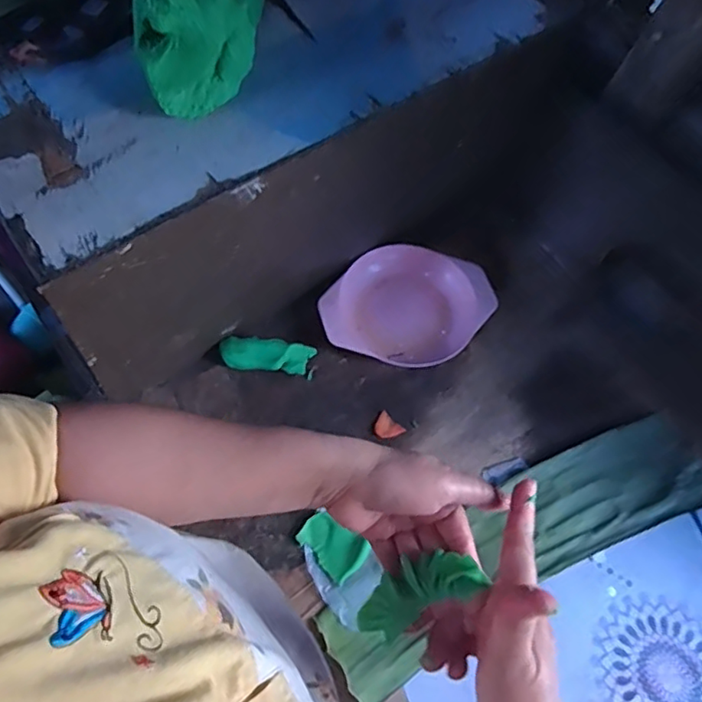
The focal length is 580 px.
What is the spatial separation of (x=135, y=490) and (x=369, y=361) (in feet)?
1.133

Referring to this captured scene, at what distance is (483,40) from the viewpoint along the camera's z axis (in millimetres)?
520

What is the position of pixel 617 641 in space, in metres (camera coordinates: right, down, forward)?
(0.233, 0.261, 0.560)

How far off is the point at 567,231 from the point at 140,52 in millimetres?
500

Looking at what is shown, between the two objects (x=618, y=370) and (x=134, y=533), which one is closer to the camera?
(x=134, y=533)

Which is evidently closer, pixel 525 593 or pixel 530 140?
pixel 525 593

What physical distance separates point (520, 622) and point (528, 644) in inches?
0.53

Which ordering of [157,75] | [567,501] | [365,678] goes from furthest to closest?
[567,501]
[365,678]
[157,75]

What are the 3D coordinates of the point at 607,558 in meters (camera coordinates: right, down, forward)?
(0.235, 0.196, 0.587)

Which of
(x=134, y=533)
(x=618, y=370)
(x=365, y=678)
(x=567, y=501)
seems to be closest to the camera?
(x=134, y=533)

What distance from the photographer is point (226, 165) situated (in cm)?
42.4

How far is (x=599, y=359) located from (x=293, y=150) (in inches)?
16.80

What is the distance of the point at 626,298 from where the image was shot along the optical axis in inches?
26.82

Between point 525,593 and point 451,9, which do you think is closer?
point 525,593

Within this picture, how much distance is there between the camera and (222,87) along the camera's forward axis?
1.431 ft

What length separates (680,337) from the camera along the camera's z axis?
0.662 m

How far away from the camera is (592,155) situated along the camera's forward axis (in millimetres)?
664

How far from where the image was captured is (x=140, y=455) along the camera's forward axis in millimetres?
335

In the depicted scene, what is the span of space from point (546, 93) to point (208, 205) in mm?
380

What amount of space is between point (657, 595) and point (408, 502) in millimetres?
357

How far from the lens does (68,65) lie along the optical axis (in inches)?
17.67

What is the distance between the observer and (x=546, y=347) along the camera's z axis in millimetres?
683

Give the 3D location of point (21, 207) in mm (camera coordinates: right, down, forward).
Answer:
(-233, -101, 382)
